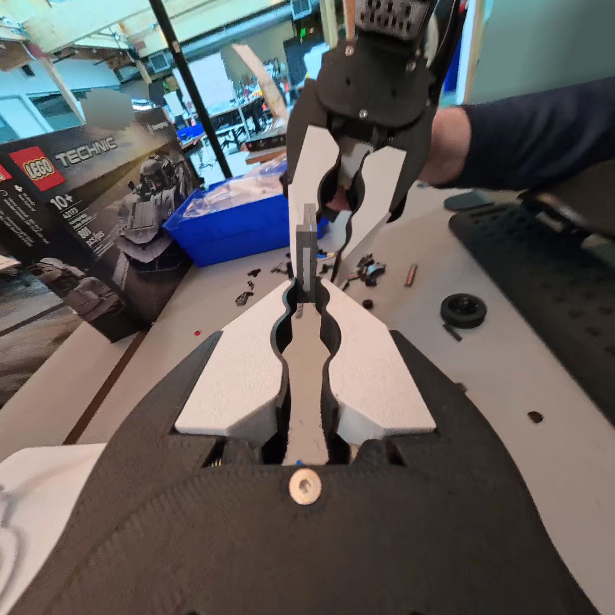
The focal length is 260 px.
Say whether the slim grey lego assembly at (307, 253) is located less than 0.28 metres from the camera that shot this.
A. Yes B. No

A

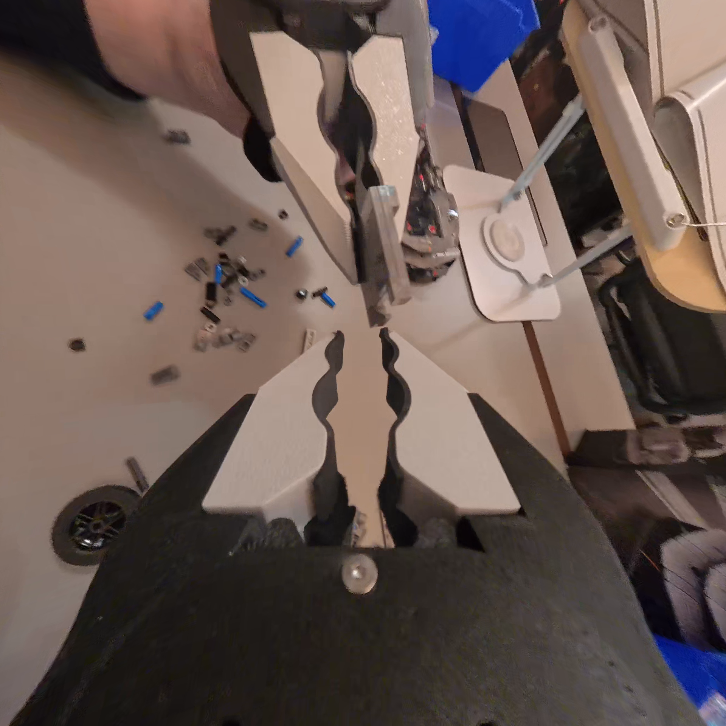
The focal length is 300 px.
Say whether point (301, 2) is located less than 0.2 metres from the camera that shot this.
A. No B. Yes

B

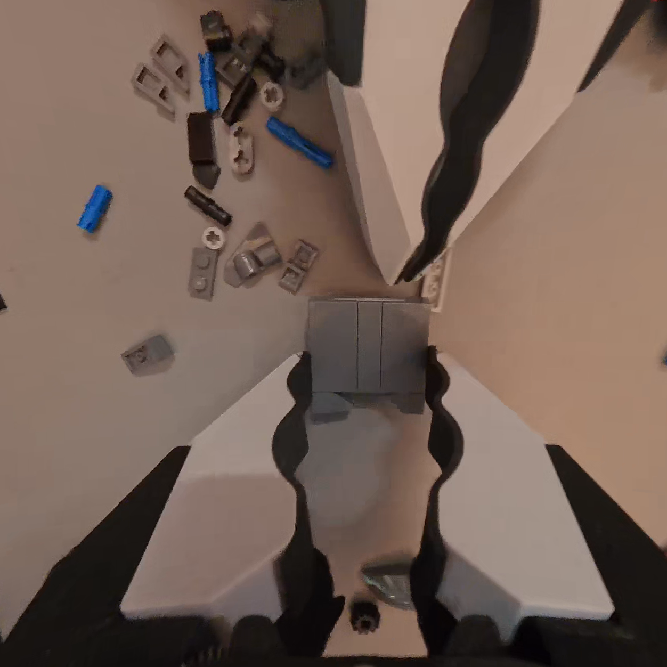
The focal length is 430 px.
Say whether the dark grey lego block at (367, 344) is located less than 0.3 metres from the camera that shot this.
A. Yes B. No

A

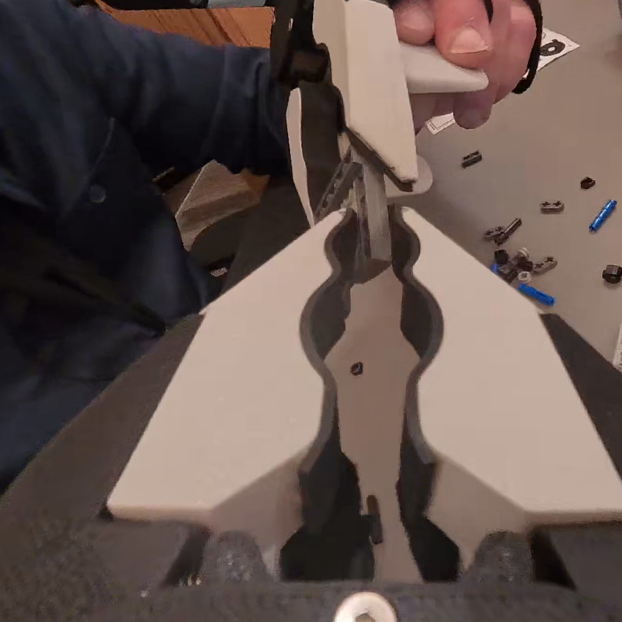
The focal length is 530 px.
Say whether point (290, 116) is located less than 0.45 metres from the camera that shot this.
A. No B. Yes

B

